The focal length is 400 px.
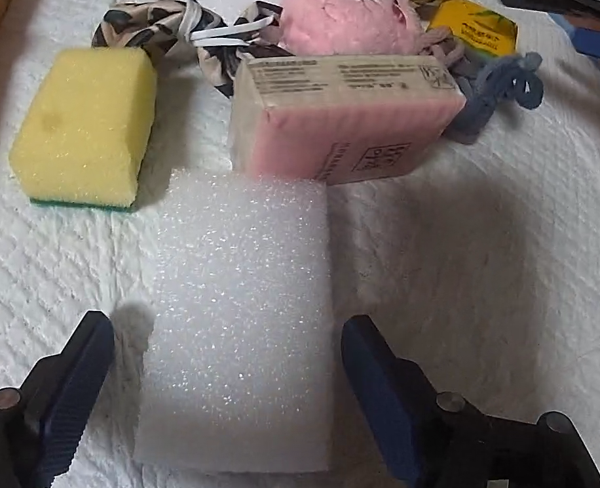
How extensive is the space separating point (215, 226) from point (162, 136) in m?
0.06

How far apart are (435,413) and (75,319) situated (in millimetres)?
107

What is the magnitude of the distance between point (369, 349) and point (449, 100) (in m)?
0.08

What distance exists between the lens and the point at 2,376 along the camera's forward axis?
9.9cm

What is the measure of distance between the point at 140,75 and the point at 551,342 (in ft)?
0.64

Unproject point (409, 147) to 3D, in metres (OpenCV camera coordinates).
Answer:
(0.040, -0.033, 0.137)

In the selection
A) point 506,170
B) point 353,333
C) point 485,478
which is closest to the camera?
point 485,478

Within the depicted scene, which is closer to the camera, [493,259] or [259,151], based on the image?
[259,151]

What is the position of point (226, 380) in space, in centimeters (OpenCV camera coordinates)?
(-1.8, 3.6, 10.2)

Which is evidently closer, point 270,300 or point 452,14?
point 270,300

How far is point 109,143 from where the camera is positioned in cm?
11.1

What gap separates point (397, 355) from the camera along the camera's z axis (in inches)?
5.12

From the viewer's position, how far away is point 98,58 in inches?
4.92

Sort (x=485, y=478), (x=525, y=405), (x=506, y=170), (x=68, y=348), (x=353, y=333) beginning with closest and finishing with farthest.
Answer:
1. (x=485, y=478)
2. (x=68, y=348)
3. (x=353, y=333)
4. (x=525, y=405)
5. (x=506, y=170)

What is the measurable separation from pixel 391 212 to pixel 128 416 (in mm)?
118

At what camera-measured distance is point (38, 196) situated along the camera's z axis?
0.12 meters

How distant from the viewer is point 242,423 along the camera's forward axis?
3.84 inches

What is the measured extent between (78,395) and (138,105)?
96 millimetres

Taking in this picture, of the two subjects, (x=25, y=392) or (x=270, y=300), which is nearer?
(x=25, y=392)

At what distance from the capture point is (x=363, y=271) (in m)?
0.14

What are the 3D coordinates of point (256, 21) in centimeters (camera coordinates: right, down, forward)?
(-1.5, -9.2, 14.9)

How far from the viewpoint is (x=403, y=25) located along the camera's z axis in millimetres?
162

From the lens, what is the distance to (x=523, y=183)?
18.0 cm
